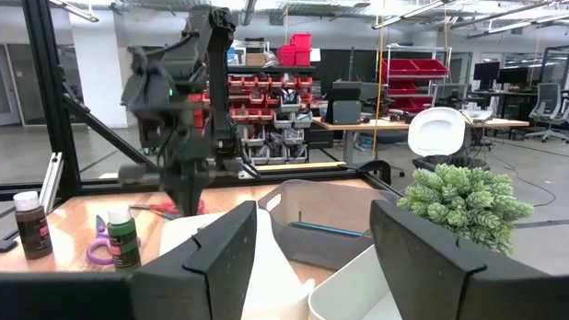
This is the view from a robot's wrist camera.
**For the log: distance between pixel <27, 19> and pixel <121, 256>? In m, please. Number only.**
0.530

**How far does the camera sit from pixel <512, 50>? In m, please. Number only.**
5.226

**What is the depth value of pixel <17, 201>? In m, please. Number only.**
0.420

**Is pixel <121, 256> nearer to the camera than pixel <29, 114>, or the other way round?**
pixel <121, 256>

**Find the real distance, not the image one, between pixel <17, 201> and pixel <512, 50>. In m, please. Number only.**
6.843

